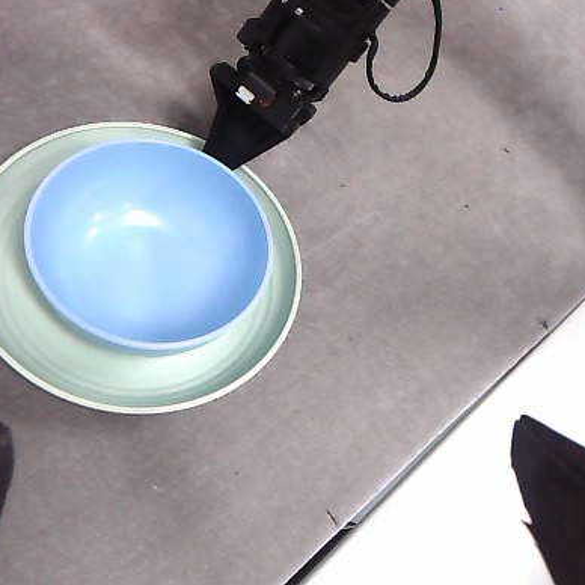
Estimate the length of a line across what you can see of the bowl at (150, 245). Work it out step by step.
Physical size ≈ 14.1 cm
Edge pixels: (26, 246), (270, 246)
Size in pixels = 270 − 26 = 244 px
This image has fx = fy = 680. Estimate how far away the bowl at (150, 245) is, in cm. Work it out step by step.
Depth = focal length × physical size / size in pixels = 680 × 14.1 / 244 = 39.3 cm
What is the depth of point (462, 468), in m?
0.424
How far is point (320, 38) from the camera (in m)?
0.401
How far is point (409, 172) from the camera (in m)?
0.535
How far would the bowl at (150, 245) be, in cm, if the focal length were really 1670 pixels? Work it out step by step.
Depth = focal length × physical size / size in pixels = 1670 × 14.1 / 244 = 96.5 cm
